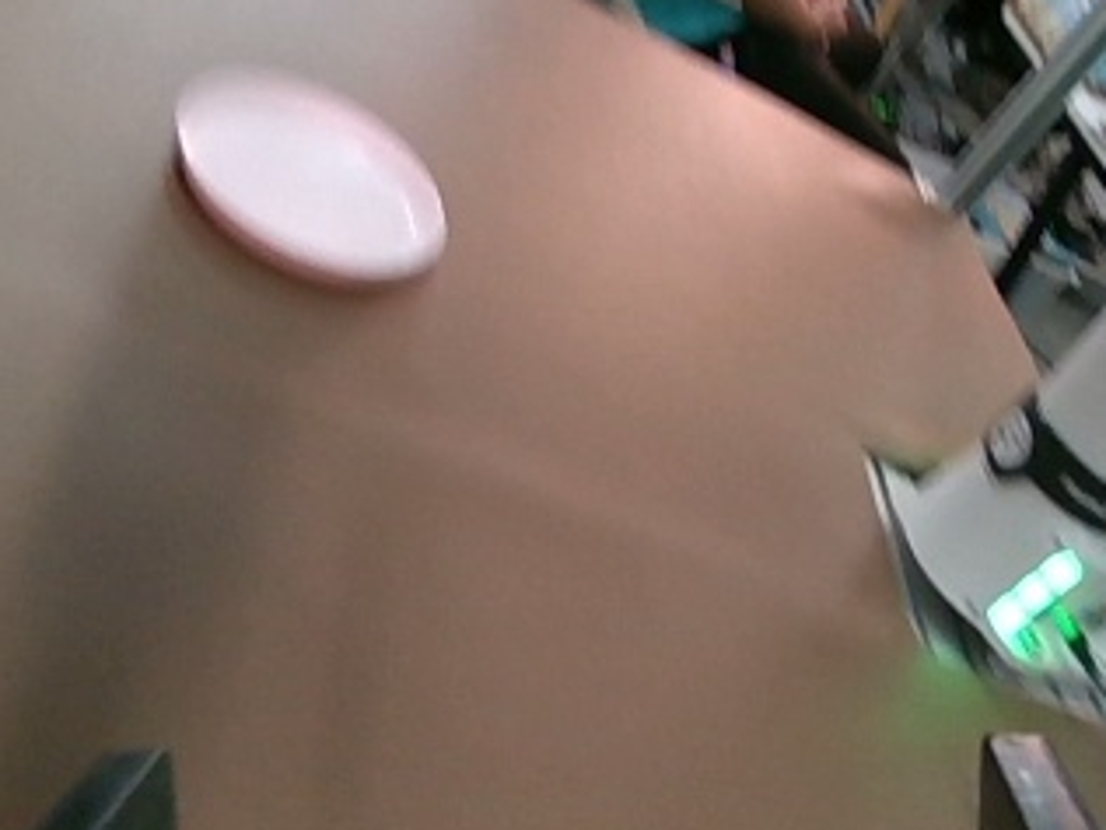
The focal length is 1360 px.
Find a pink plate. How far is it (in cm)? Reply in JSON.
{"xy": [313, 173], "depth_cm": 91.4}
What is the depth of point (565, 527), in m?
0.80
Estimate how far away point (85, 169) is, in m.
0.81
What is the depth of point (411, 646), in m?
0.67
